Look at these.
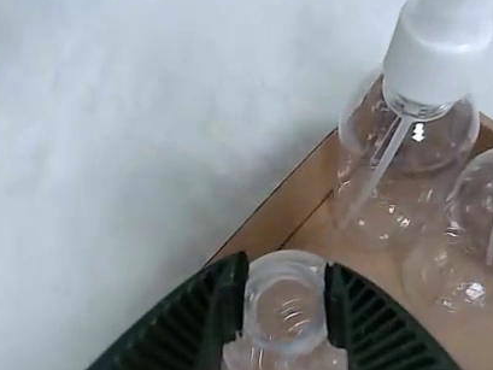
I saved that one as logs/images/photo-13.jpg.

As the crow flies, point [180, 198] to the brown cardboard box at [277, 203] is 7 centimeters.
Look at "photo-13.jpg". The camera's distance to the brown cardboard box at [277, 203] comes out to 21 centimeters.
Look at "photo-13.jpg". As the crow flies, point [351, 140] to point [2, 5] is 24 centimeters.
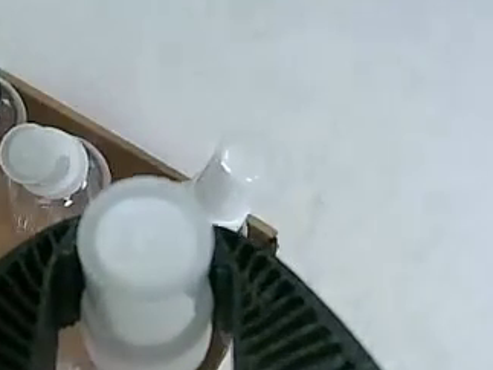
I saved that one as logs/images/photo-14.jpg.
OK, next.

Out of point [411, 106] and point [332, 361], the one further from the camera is point [411, 106].
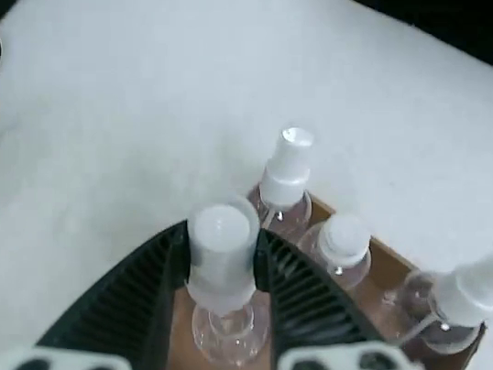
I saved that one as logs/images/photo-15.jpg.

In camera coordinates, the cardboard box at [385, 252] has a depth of 26 centimeters.
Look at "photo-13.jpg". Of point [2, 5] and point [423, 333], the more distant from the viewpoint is point [2, 5].
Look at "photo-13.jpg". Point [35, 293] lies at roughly 25 centimeters from the camera.
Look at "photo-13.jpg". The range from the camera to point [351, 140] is 18 centimeters.
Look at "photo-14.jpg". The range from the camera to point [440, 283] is 37 centimeters.
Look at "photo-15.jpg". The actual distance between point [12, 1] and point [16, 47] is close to 7 centimeters.
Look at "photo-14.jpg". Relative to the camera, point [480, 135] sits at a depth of 41 centimeters.
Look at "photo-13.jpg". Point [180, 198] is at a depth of 26 centimeters.
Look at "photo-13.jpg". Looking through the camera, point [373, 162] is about 17 centimeters away.
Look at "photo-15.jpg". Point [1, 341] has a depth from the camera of 28 centimeters.
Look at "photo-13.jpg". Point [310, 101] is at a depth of 27 centimeters.
